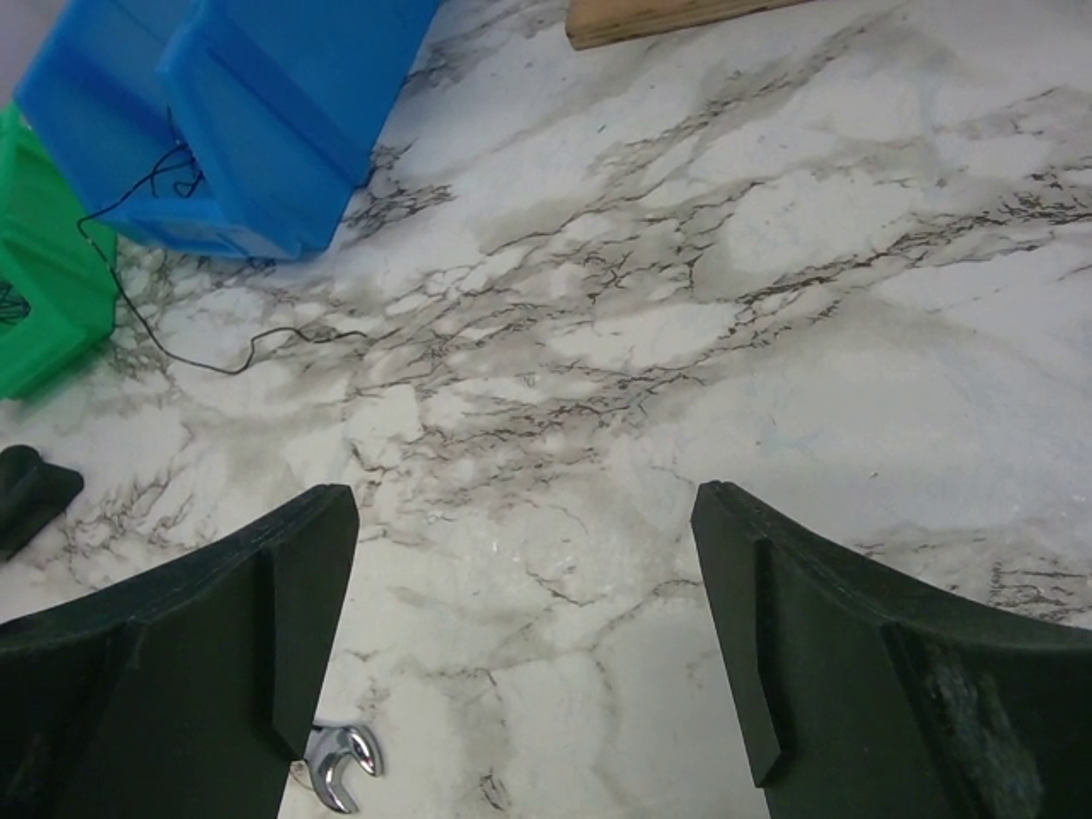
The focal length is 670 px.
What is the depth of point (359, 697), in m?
0.261
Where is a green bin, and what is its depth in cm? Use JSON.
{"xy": [58, 290], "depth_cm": 40.4}
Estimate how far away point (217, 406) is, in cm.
36.4
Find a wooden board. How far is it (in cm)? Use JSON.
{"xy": [623, 26], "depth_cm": 31.2}
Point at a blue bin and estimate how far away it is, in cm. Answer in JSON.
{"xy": [278, 89], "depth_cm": 31.5}
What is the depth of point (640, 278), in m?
0.270
